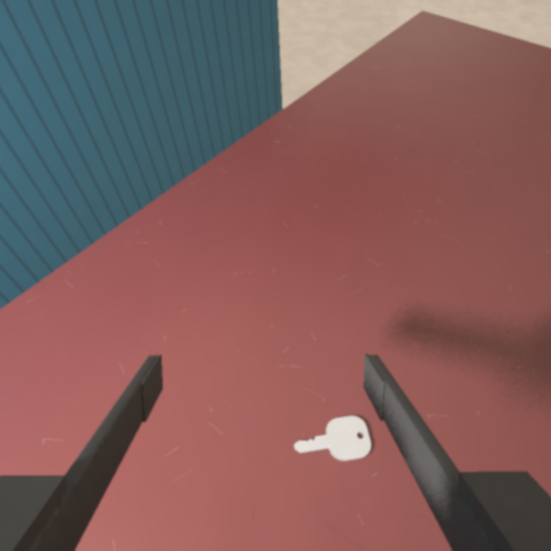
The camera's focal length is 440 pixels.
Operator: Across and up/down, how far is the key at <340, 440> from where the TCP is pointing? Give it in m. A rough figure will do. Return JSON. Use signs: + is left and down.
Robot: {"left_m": -0.04, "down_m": 0.08}
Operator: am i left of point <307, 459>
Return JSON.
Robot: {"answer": true}
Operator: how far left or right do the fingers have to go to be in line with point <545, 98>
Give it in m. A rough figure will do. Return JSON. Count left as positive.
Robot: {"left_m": -0.28}
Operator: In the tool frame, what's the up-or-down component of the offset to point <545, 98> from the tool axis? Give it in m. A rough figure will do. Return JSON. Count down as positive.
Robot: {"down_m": -0.16}
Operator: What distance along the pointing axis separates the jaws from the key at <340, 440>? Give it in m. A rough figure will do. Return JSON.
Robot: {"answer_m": 0.08}
